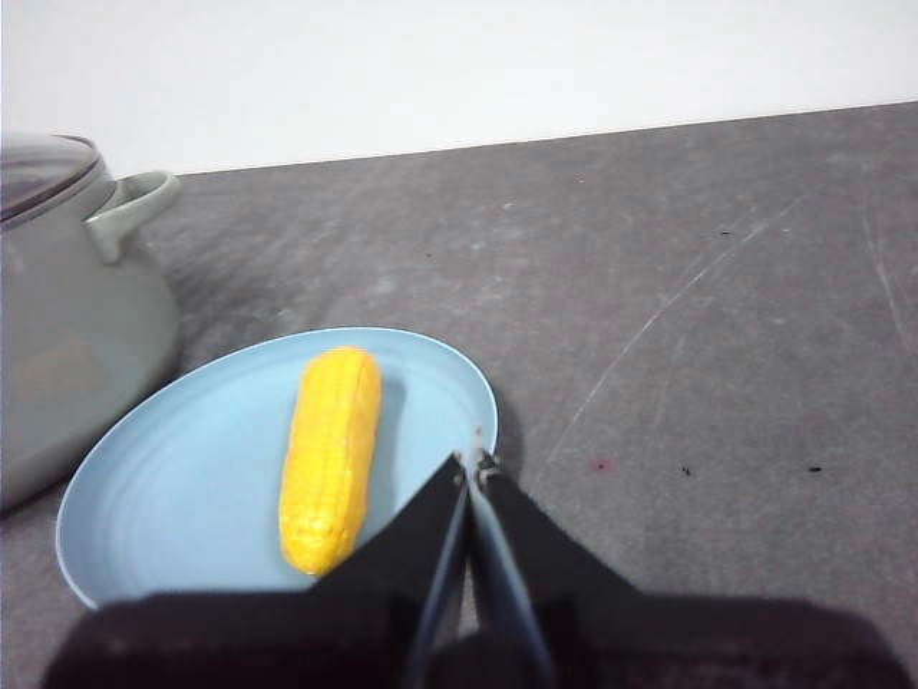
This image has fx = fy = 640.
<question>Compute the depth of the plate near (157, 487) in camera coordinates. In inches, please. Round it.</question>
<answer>~13in</answer>
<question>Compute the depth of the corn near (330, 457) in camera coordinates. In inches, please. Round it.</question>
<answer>~11in</answer>
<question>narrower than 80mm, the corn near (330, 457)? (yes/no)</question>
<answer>Yes</answer>
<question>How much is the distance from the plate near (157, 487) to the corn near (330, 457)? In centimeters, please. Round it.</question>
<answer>~11cm</answer>
